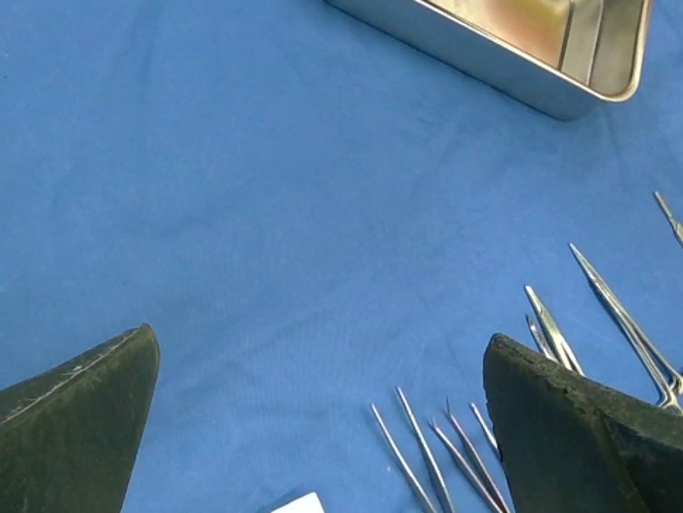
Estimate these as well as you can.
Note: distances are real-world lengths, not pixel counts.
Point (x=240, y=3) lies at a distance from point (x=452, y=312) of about 236 mm.
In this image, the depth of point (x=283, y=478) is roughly 292 mm.
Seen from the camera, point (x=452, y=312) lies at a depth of 349 mm.
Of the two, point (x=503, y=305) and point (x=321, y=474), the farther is point (x=503, y=305).
